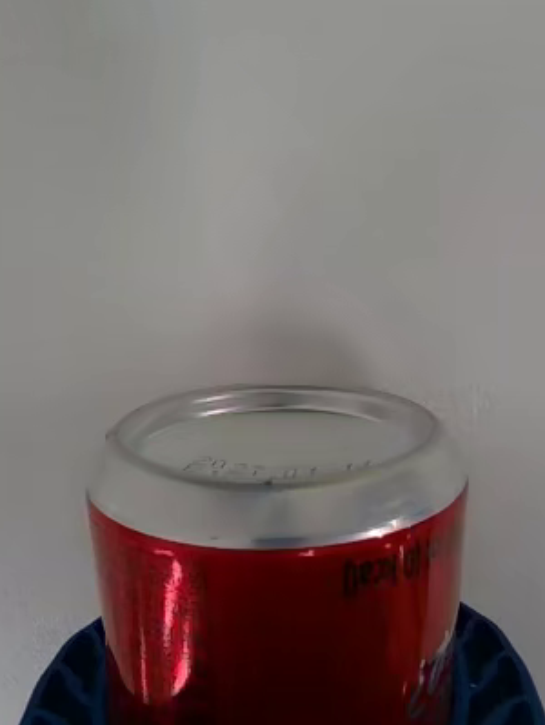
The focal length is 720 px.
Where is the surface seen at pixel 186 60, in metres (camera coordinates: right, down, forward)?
(-0.015, -0.053, 0.129)

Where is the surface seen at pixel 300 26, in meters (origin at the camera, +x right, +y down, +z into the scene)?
(0.005, -0.059, 0.127)

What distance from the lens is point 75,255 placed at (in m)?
0.134

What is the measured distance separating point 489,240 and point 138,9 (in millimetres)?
75

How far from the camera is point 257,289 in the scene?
13.3 centimetres

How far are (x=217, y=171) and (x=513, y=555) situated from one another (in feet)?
0.304

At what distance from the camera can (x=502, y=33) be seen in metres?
0.126

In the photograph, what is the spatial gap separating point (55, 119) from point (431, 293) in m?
0.075

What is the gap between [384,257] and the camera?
5.18 inches

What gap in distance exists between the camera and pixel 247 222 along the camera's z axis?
132mm

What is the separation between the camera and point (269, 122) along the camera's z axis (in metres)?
0.129

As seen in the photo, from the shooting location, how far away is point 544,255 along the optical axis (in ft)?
0.427

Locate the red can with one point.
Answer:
(282, 618)

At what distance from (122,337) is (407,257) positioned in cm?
5.5

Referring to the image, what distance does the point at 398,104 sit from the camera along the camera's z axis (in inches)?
5.03
